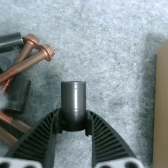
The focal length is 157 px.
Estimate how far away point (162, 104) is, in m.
0.16
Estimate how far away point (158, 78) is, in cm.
18.6
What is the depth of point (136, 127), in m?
0.17
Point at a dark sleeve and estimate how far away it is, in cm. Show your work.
Location: (73, 101)
Endpoints: (73, 81), (74, 130)
Size in the image = √((74 − 73)² + (130 − 81)²) = 49 px
Actual size ≈ 3.6 cm
Depth = focal length × actual size ÷ size in the image = 157 × 3.6 ÷ 49 = 11.5 cm
